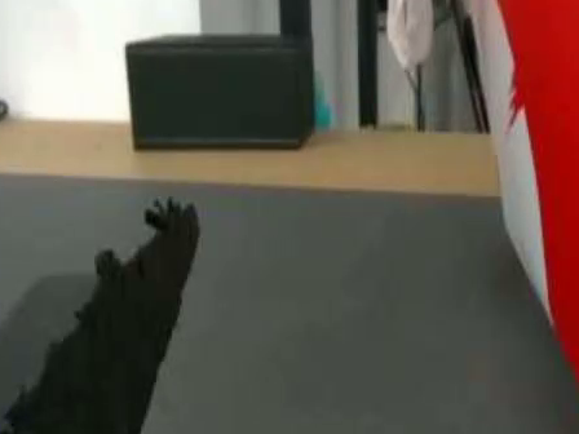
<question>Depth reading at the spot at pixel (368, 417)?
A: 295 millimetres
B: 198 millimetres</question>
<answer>A: 295 millimetres</answer>
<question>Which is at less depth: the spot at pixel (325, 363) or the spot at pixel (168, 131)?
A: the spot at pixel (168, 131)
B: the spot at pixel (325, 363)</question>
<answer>B: the spot at pixel (325, 363)</answer>
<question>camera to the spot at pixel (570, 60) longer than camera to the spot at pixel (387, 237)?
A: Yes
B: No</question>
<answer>B: No</answer>
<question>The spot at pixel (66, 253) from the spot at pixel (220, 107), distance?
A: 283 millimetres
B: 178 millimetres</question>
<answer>A: 283 millimetres</answer>
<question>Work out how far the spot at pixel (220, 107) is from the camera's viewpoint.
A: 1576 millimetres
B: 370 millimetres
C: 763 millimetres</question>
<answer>C: 763 millimetres</answer>
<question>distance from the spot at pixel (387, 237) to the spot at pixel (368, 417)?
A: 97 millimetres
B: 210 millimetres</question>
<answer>B: 210 millimetres</answer>
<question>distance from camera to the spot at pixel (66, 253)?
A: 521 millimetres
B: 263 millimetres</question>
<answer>A: 521 millimetres</answer>
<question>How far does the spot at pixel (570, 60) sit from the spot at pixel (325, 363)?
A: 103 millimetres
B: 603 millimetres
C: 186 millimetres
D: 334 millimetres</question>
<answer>C: 186 millimetres</answer>
